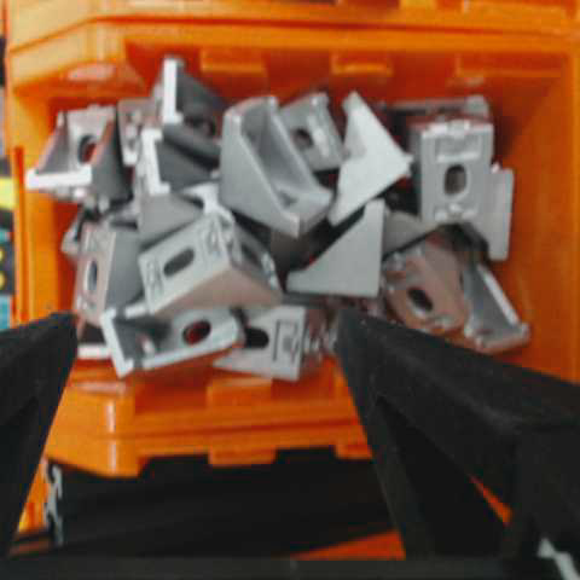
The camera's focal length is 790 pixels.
Prompt: Could you tell me whether the corner brachets would fit into a gap 0.065 m wide?
Response: yes

Prompt: How much does the corner brachets measure along its longest side? Tell me briefly.
Response: Looks like 0.039 m.

Prompt: Estimate the distance from the camera to the container rack. Tell me briefly.
Response: Roughly 0.207 m.

Prompt: What's the spatial distance between the container rack at (206, 416) and the corner brachets at (259, 172)? Tell me briefly.
Response: Roughly 0.068 m.

Prompt: Can you tell how far the corner brachets is from the camera? Tell me briefly.
Response: 0.217 m.

